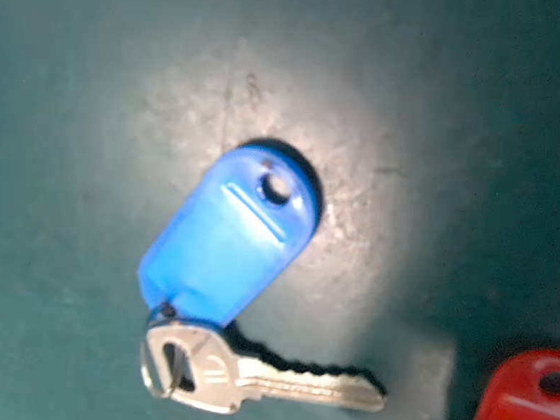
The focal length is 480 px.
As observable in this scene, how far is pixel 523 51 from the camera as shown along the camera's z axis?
68mm

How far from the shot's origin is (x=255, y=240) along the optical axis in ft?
0.304

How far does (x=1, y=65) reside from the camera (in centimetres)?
10.7

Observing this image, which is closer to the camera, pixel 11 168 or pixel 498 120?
pixel 498 120

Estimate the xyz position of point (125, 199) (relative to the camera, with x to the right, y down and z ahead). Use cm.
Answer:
(-3.0, -0.2, 10.7)

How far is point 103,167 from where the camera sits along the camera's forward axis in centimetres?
10.6

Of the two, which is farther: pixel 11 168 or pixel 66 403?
pixel 66 403

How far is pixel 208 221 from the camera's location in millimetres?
96

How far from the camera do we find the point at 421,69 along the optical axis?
0.245ft

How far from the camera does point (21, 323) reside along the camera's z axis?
134mm

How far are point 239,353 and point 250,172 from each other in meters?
0.039

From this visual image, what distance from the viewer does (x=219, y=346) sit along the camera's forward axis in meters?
0.107

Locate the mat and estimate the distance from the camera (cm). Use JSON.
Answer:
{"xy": [357, 127], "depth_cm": 8.2}

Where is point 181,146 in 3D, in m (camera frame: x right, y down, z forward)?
(-0.017, -0.011, 0.097)

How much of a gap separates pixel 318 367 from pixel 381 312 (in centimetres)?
2.0

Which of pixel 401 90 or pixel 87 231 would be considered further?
pixel 87 231

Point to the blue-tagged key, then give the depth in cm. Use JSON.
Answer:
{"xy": [223, 246], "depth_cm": 9.6}

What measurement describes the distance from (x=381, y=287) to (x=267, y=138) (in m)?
0.034
